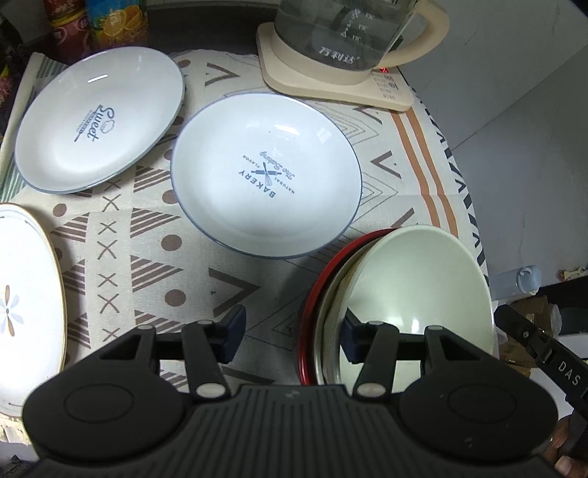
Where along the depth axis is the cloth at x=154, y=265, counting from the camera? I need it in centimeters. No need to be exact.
The camera is 21 centimeters from the cloth at x=154, y=265.
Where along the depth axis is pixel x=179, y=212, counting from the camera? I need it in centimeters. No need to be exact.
The camera is 23 centimeters from pixel x=179, y=212.
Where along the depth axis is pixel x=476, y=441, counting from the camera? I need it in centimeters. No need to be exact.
The camera is 4 centimeters from pixel x=476, y=441.
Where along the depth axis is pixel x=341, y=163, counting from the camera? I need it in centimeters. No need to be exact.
The camera is 26 centimeters from pixel x=341, y=163.
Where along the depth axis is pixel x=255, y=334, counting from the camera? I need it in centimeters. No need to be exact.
The camera is 22 centimeters from pixel x=255, y=334.
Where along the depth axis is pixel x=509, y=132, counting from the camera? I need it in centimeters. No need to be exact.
The camera is 63 centimeters from pixel x=509, y=132.
